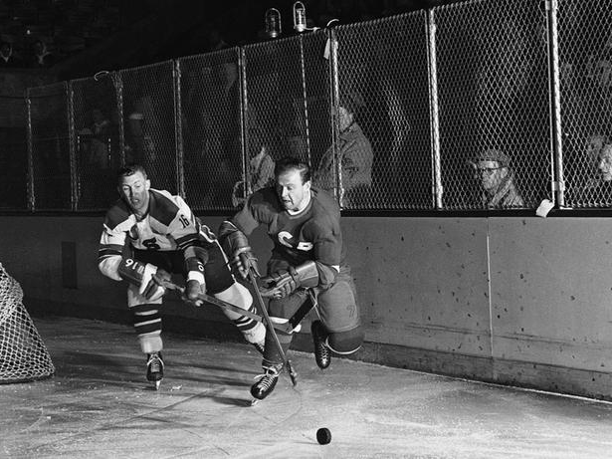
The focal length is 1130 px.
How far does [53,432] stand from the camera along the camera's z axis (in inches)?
264

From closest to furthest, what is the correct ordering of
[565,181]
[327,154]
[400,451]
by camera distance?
[400,451] < [565,181] < [327,154]

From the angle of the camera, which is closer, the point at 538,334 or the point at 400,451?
the point at 400,451

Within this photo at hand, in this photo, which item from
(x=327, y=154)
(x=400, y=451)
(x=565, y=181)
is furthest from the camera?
(x=327, y=154)

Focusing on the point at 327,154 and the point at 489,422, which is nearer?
the point at 489,422

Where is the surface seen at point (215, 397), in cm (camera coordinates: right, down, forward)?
(-61, 113, 758)

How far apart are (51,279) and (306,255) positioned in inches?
245

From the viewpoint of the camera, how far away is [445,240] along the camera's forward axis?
801 centimetres

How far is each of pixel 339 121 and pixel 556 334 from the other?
8.64 feet

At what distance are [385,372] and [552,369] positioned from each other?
4.70 ft

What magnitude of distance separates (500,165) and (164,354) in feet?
11.2

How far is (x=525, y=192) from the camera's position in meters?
7.54

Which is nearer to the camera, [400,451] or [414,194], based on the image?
[400,451]

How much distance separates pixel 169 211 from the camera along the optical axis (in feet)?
26.4

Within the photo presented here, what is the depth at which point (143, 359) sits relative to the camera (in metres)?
9.38

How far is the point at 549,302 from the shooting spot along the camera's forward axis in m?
7.24

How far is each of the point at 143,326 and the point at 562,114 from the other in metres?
3.23

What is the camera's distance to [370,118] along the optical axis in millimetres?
8723

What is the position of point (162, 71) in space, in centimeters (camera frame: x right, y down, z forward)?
(-139, -153, 1095)

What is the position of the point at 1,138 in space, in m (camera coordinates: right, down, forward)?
(-3.74, -1.11, 13.88)

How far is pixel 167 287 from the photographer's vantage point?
7645 mm

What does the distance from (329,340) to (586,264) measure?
72.3 inches

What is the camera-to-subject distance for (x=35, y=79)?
1906cm
